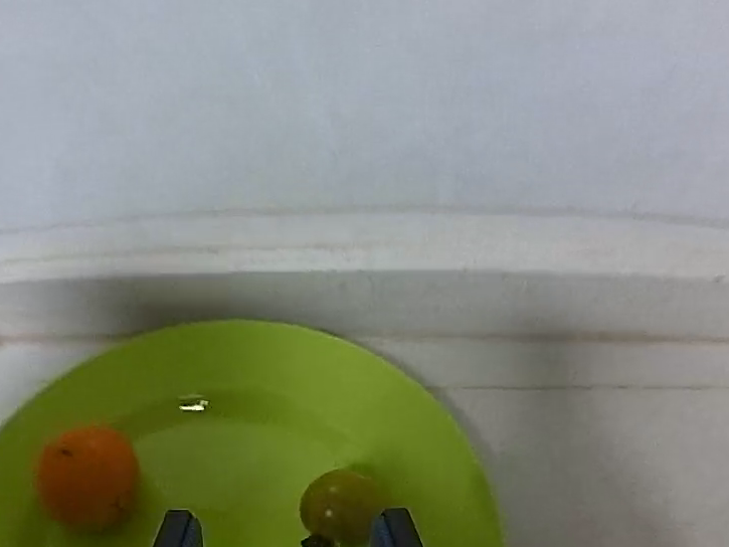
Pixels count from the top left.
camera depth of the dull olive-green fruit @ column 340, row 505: 8 inches
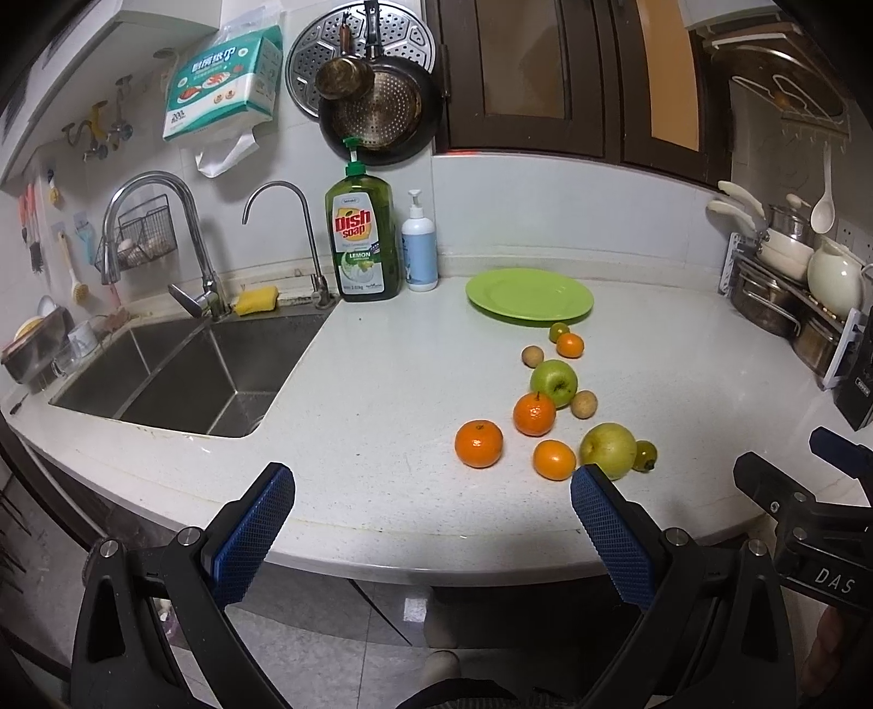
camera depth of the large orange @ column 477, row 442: 11 inches
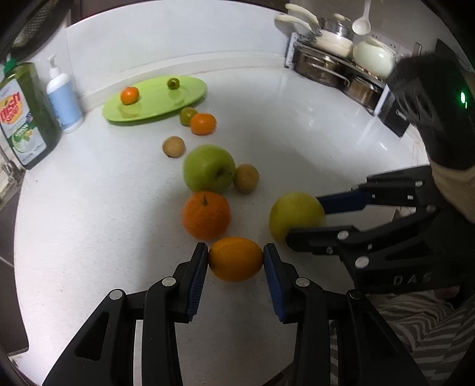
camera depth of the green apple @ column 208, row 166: 6 inches
